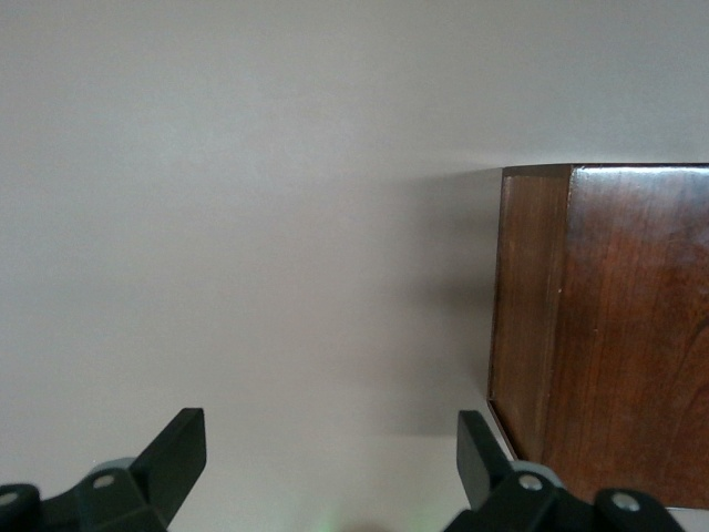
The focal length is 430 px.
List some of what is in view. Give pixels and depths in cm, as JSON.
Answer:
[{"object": "box", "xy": [597, 334], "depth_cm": 39.9}]

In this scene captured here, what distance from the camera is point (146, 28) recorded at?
559 mm

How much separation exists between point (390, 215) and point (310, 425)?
34.7 cm

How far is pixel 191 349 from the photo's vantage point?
65.2cm

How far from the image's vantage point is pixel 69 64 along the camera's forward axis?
57.3cm

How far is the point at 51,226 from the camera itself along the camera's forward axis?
0.621m

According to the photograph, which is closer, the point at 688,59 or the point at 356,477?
the point at 688,59

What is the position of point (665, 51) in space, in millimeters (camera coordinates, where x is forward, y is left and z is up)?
(538, -388, 277)

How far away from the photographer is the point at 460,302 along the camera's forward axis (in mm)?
618

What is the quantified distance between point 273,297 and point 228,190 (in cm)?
16.5

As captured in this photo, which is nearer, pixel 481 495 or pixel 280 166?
pixel 481 495

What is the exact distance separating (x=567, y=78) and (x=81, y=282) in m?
0.739

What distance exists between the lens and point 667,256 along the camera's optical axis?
381 mm

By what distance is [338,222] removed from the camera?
602 mm

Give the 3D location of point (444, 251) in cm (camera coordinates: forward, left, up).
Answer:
(60.3, -12.2, 2.8)

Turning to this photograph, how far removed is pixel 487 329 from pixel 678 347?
0.827 feet

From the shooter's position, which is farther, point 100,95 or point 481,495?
point 100,95

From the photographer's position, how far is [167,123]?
0.583 m
